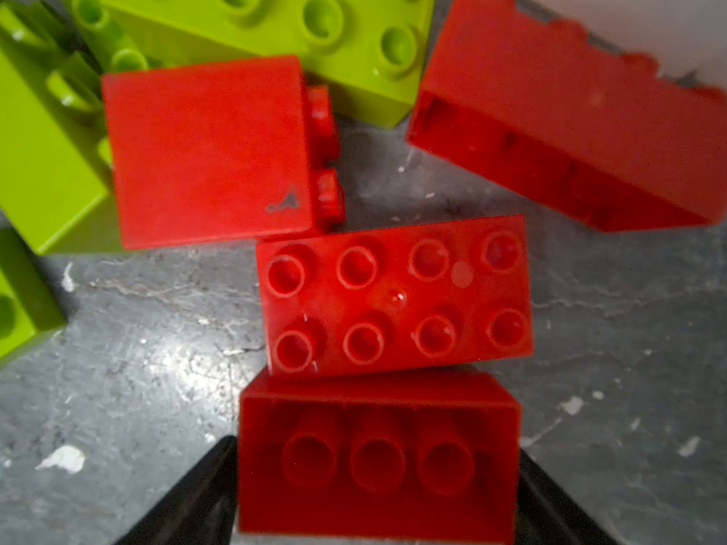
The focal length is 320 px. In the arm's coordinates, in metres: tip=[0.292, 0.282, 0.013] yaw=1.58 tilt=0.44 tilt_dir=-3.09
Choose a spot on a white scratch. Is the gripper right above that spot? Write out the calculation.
White scratch: at (690, 446)
Spot straight below the gripper: (368, 451)
Error right in the picture: about 0.097 m
Error up in the picture: about -0.001 m
Picture right, in the arm's axes = (cos(yaw), sin(yaw)) = (cos(1.58), sin(1.58)) = (-0.009, 1.000)
Picture up, in the arm's axes = (-sin(yaw), cos(yaw)) = (-1.000, -0.009)
Move = error right * picture right + error up * picture up = 0.097 * (-0.009, 1.000) + (-0.001) * (-1.000, -0.009) = (0.000, 0.097) m
New position = tip + move = (0.292, 0.282) + (0.000, 0.097) = (0.292, 0.379) m
Length of the move = sqrt(0.000^2 + 0.097^2) = 0.097 m
Lined up (within 0.02 m)? 0.097 >= 0.02, so no
